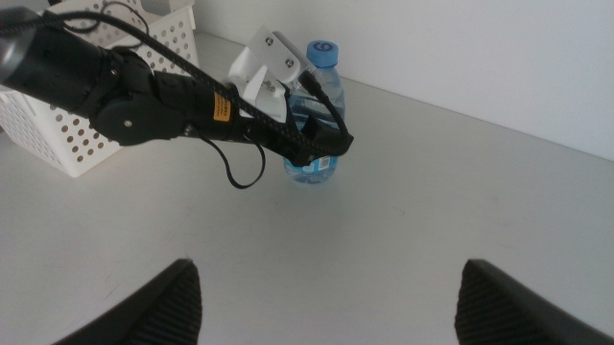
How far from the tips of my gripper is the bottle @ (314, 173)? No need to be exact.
~39 cm
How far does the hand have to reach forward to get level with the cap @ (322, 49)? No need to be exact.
~34 cm
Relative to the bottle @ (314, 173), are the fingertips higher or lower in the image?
lower
